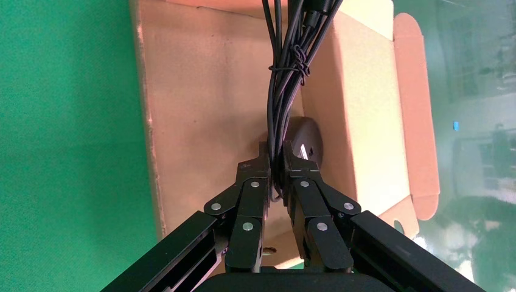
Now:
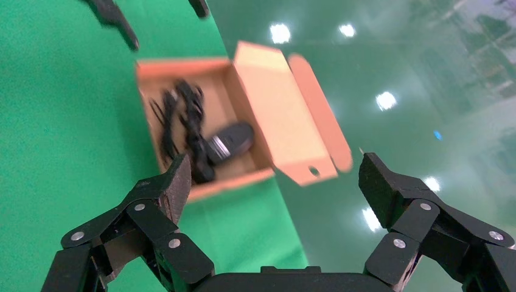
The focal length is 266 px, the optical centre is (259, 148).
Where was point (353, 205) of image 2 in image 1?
hidden
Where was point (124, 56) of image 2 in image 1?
out of view
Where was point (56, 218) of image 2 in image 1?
out of view
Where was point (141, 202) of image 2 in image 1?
on the gripper
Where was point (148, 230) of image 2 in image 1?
on the gripper
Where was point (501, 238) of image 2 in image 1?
on the gripper
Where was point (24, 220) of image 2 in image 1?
out of view
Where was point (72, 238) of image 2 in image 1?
on the gripper
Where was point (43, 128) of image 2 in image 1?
out of view
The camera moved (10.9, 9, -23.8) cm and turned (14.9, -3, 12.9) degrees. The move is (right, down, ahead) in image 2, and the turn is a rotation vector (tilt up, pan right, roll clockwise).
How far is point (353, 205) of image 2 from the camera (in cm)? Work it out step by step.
Same point in image 1: hidden, so can't triangulate
Depth ≈ 56.6 cm
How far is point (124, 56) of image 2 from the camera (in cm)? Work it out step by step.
Same point in image 1: out of view, so can't triangulate
Depth ≈ 47.0 cm
